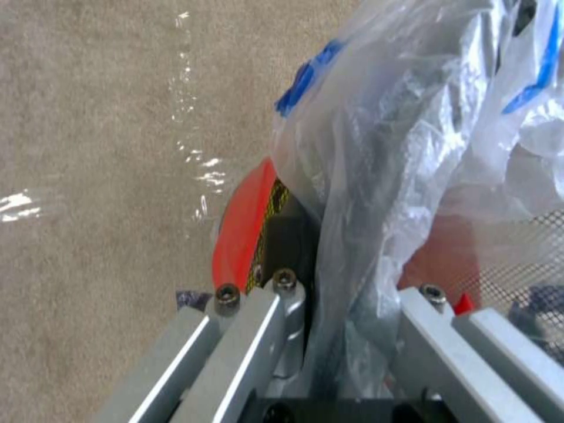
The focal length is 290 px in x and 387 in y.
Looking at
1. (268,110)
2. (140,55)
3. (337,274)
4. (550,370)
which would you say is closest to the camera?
(550,370)

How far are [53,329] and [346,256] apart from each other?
1.374 feet

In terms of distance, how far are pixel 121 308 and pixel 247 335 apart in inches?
15.03

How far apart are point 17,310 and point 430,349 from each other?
0.459 metres

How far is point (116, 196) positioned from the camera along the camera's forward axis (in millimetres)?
396

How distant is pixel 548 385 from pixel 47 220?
1.552 ft

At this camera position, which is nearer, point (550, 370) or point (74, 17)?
point (550, 370)

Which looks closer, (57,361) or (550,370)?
(550,370)

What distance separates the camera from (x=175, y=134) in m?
0.430

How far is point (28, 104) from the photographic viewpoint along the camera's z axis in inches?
14.58

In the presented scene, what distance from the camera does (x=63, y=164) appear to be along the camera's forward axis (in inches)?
14.88

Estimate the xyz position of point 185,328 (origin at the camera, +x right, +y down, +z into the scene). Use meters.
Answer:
(-0.026, 0.024, 0.078)

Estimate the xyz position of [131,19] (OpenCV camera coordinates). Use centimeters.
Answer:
(-22.3, -21.6, 42.5)

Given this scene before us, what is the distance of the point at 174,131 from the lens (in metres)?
0.430

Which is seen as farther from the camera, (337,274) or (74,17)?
(74,17)

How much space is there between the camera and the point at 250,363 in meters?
0.070

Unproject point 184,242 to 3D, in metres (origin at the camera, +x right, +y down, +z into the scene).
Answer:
(-0.143, 0.034, 0.421)

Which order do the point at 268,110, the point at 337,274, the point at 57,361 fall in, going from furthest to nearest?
the point at 268,110 → the point at 57,361 → the point at 337,274

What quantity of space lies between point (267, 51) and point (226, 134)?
0.143m

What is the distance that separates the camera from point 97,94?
39.8cm

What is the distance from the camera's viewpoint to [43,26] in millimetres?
385

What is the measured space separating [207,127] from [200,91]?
44mm

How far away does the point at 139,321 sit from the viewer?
1.287ft
